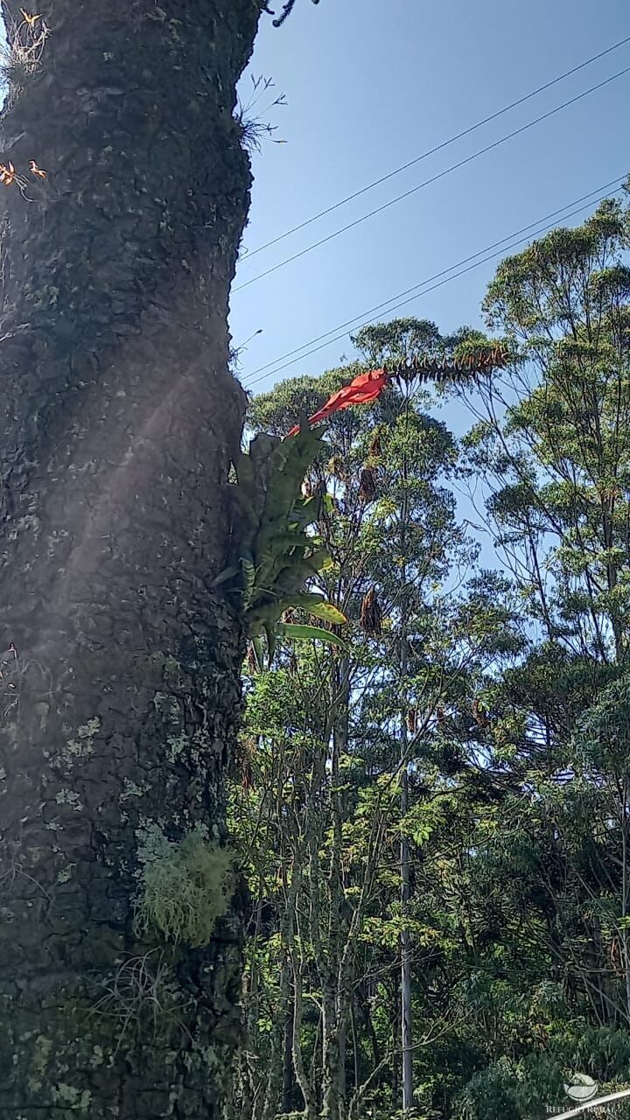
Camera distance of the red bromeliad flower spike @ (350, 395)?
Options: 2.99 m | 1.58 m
2.99 m
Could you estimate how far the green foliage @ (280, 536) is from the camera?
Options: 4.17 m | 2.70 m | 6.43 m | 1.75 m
2.70 m
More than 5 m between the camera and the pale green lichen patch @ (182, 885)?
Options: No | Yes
No
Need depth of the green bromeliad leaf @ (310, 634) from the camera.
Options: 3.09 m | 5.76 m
3.09 m
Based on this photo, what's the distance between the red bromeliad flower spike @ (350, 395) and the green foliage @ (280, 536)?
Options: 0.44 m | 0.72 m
0.44 m
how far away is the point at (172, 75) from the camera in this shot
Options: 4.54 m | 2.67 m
2.67 m
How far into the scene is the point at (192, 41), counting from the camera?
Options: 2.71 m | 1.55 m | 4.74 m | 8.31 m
2.71 m
